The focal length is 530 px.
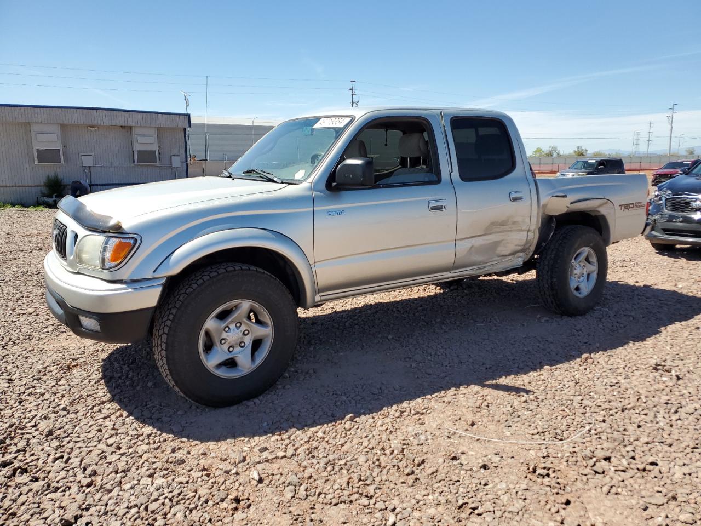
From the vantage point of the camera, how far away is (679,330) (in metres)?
5.13

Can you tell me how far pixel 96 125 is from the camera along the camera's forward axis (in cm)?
2003

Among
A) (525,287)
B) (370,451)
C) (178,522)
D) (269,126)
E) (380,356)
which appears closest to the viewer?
(178,522)

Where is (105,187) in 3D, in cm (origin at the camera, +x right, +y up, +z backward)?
(-948, 292, -2052)

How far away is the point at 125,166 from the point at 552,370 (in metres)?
20.5

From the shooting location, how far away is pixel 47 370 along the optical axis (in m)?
4.07

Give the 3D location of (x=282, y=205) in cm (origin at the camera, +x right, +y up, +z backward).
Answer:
(-48, 41, -374)

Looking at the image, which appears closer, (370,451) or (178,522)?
(178,522)

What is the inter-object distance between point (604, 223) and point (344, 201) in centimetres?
332

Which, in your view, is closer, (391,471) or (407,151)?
(391,471)

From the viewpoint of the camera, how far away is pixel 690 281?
23.5ft

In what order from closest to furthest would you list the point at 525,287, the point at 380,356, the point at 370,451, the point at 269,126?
the point at 370,451
the point at 380,356
the point at 525,287
the point at 269,126

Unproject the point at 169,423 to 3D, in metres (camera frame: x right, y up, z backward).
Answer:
(-1.15, -1.02, -3.36)

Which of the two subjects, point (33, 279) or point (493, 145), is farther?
point (33, 279)

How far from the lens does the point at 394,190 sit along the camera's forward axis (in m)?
4.26

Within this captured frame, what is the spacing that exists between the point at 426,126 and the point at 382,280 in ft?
4.69

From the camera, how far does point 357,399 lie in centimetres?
370

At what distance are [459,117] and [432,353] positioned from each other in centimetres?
215

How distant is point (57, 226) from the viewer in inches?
156

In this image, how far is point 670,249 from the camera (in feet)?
31.4

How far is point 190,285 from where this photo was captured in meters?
3.38

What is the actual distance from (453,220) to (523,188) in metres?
0.98

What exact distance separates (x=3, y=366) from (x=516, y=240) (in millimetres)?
4500
